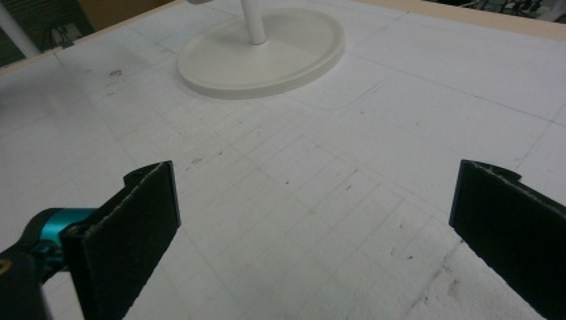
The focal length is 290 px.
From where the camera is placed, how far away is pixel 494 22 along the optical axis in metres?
0.352

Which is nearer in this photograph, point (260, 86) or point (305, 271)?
point (305, 271)

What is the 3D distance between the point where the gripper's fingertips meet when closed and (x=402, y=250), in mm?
93

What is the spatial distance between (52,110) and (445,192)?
0.420m

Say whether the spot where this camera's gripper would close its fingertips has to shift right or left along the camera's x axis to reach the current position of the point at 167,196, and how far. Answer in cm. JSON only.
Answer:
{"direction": "left", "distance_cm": 4.2}

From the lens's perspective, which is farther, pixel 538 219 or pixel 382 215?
pixel 382 215

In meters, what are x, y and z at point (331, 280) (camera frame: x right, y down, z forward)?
(0.027, 0.068, 0.161)

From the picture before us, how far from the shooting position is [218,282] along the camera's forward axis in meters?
0.170

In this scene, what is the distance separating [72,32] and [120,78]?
2185 mm

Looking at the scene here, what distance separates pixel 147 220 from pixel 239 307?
0.107 m

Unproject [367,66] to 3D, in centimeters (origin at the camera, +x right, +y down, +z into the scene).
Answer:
(9.0, -9.9, 30.7)

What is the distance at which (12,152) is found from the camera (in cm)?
29.5

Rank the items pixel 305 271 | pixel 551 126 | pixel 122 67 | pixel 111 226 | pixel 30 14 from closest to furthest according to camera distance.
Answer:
pixel 111 226 < pixel 305 271 < pixel 551 126 < pixel 122 67 < pixel 30 14

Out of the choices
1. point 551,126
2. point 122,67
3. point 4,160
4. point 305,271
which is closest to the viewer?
point 305,271

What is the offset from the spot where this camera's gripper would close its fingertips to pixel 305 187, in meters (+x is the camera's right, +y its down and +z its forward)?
(0.007, 0.013, 0.096)

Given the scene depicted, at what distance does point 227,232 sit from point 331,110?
5.65 inches

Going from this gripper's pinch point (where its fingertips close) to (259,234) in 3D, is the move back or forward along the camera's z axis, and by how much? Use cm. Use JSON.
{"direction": "forward", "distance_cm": 7.6}

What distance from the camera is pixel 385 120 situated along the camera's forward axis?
24.5 centimetres

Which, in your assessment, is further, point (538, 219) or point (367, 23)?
point (367, 23)

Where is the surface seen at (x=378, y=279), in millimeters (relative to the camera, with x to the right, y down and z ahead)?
(52, 66, 158)

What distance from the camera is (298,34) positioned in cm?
35.8

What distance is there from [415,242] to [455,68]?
19.9cm

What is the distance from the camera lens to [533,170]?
19.1 cm

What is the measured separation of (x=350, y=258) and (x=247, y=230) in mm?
67

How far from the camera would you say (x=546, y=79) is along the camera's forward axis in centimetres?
25.1

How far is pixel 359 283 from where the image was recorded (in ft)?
0.518

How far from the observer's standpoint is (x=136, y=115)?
0.307m
